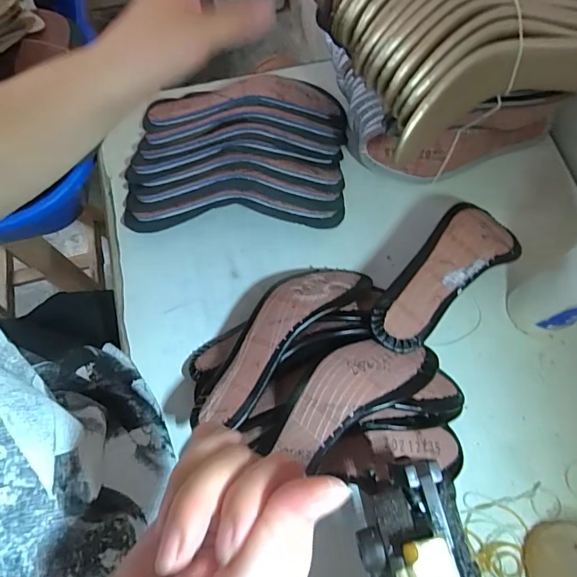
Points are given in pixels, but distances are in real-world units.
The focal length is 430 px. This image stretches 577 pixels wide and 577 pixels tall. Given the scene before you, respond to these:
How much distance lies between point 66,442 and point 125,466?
0.233 feet

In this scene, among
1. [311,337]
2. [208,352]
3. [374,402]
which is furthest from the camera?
[208,352]

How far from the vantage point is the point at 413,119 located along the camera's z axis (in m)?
0.32

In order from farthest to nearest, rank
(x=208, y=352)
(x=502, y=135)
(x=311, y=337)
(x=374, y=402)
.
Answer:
1. (x=502, y=135)
2. (x=208, y=352)
3. (x=311, y=337)
4. (x=374, y=402)

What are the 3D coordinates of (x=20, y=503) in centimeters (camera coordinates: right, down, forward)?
(-12.3, 9.9, 19.7)

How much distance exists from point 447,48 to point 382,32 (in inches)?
1.94

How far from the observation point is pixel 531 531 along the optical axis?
14.52 inches

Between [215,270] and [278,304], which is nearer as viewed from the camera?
[278,304]

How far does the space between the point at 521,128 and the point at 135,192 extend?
0.41 meters

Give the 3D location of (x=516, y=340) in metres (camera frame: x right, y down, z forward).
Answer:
(0.227, 0.051, 0.424)

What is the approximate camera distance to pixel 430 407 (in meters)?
0.33

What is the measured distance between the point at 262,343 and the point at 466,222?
0.714 ft

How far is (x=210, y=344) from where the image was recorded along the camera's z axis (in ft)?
1.39

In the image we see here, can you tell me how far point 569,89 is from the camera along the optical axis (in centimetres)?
35.9

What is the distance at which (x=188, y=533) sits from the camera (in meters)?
0.16

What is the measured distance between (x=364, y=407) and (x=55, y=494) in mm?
203

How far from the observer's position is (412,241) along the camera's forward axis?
1.520 ft

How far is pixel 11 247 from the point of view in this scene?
75.7 cm

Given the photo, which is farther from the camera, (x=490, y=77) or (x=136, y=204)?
(x=136, y=204)

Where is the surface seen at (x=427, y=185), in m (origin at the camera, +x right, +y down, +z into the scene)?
(0.156, -0.115, 0.480)

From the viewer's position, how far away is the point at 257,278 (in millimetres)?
453

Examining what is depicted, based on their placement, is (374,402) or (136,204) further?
(136,204)

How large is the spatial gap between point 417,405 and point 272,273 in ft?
0.66
